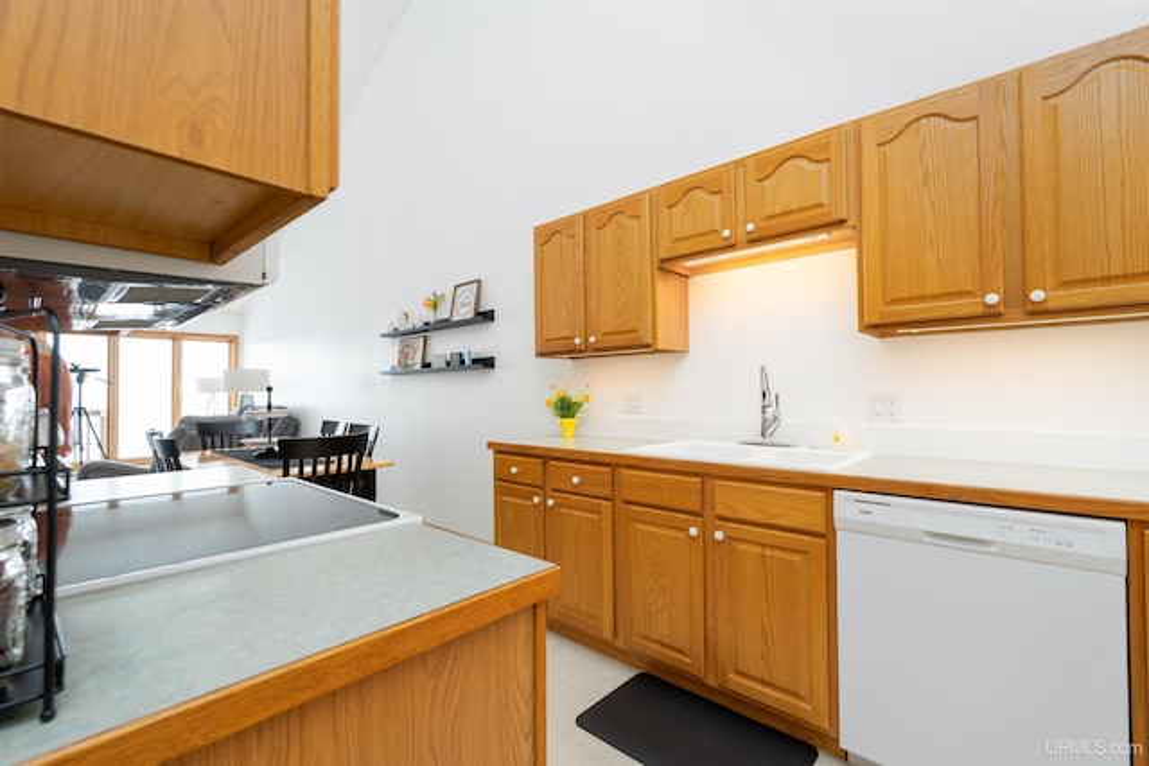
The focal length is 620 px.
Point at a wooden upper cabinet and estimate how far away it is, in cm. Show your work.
Location: (932, 208)
Edges: (921, 320), (943, 94)
Apparent size = sqrt((943 - 921)^2 + (320 - 94)^2) = 227 px
Real size ≈ 65.1 cm
Depth = focal length * real size / apparent size = 620 * 65.1 / 227 = 177.8 cm
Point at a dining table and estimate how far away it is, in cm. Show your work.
Location: (277, 465)
Edges: (180, 454), (390, 467)
Apparent size = sqrt((390 - 180)^2 + (467 - 454)^2) = 210 px
Real size ≈ 108.9 cm
Depth = focal length * real size / apparent size = 620 * 108.9 / 210 = 321.5 cm
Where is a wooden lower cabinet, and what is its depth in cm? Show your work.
Location: (729, 587)
Edges: (627, 469), (832, 731)
Apparent size = sqrt((832 - 627)^2 + (731 - 469)^2) = 333 px
Real size ≈ 103.3 cm
Depth = focal length * real size / apparent size = 620 * 103.3 / 333 = 192.3 cm
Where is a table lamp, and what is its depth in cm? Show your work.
Location: (248, 386)
Edges: (241, 368), (275, 456)
Apparent size = sqrt((275 - 241)^2 + (456 - 368)^2) = 94 px
Real size ≈ 69.3 cm
Depth = focal length * real size / apparent size = 620 * 69.3 / 94 = 457.1 cm
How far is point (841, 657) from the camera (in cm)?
171.0
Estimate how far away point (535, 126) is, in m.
3.38
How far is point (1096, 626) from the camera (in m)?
1.40
